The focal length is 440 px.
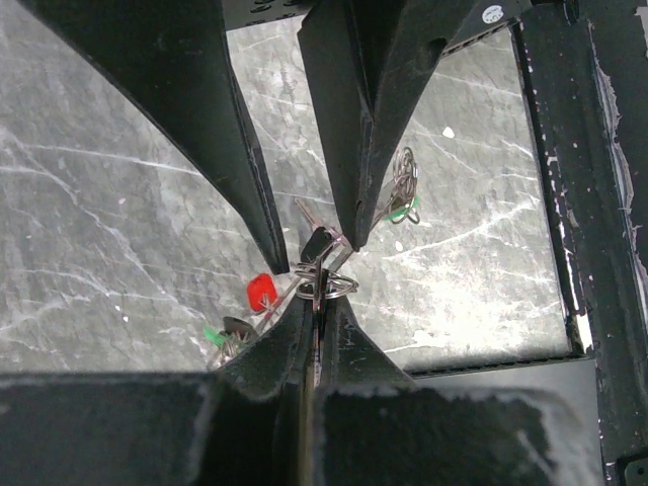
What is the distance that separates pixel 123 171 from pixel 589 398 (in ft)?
1.386

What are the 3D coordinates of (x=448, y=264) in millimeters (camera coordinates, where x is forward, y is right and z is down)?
(368, 106, 19)

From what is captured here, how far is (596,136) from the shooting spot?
0.378m

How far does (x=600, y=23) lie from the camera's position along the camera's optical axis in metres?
0.377

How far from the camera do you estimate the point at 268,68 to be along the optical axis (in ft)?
1.191

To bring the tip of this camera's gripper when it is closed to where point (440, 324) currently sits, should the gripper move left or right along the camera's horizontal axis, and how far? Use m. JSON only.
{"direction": "right", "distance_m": 0.099}

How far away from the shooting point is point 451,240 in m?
0.369

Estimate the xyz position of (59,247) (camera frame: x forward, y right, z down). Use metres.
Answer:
(0.351, -0.208, 0.004)

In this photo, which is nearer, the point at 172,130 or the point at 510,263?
the point at 172,130

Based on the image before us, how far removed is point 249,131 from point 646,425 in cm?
45.3

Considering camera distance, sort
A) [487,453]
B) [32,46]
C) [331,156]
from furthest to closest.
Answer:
1. [32,46]
2. [331,156]
3. [487,453]

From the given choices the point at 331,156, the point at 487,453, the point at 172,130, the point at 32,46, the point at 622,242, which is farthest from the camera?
the point at 622,242

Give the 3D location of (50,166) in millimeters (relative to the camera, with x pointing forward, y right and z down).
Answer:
(352, -215, -60)

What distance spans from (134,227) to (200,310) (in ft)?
0.278

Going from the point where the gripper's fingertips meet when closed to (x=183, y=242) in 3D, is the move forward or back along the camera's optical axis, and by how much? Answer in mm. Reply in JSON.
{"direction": "forward", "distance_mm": 207}

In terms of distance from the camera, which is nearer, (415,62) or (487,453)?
(487,453)

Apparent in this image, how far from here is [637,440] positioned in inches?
14.76

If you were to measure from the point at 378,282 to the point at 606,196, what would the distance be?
221 mm

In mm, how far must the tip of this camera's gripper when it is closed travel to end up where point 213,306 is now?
228

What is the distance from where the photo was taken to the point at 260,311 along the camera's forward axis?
1.160ft

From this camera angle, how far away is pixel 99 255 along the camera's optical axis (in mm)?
352

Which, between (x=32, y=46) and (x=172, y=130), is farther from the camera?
(x=32, y=46)

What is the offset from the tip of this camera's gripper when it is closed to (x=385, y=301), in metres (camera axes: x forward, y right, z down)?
(0.215, 0.051, 0.030)

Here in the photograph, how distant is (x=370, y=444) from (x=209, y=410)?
1.2 cm

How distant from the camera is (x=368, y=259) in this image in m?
0.364

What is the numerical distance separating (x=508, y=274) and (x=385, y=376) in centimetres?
33.0

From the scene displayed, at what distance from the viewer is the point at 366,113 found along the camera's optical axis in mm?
108
